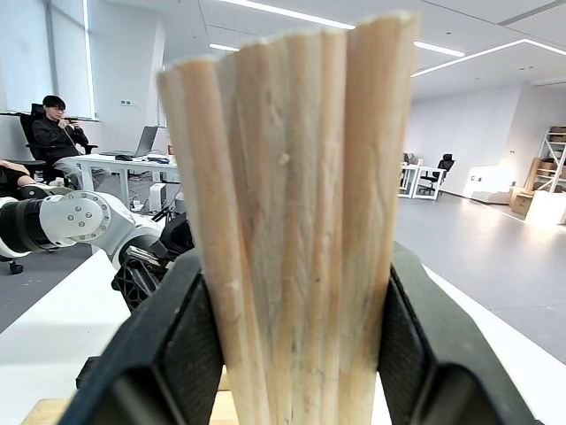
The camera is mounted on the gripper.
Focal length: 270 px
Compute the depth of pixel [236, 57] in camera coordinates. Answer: roughly 2.2 inches
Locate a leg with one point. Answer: [292, 222]
